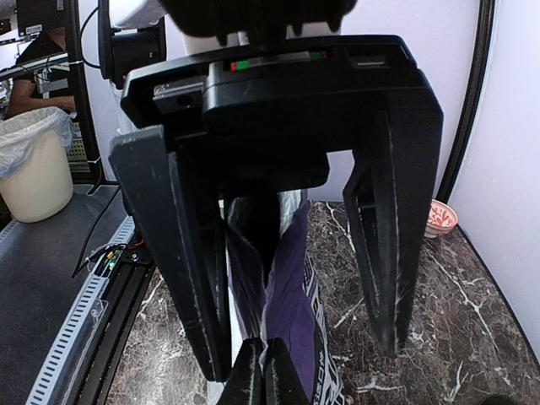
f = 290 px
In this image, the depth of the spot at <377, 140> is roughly 0.08 m.
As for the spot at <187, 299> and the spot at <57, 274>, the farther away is the spot at <57, 274>.
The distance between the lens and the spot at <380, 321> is 0.08 m.
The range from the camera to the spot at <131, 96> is 0.08 m.
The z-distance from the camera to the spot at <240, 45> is 0.09 m.
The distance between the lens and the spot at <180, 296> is 0.07 m.
